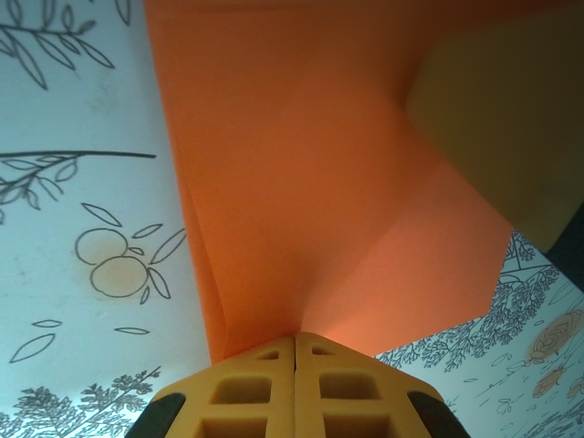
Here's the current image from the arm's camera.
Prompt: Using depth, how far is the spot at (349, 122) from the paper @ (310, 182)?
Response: 1.4 cm

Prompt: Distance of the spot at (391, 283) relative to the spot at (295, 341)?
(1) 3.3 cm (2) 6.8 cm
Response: 1

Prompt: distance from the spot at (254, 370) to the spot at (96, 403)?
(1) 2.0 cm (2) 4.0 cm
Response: 2

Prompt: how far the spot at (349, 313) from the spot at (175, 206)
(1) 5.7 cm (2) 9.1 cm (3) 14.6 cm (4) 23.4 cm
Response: 1

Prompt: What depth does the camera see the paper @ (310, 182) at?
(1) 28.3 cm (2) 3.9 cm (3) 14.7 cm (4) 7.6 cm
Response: 4

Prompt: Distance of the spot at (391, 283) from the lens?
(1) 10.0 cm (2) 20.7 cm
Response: 1

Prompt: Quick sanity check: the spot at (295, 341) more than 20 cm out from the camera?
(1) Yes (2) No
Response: 2

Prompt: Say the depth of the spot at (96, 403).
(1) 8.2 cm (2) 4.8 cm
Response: 1

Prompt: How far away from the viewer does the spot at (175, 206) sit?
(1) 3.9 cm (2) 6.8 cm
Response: 2

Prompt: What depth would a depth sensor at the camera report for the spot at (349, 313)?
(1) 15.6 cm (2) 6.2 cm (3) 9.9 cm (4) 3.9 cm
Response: 3

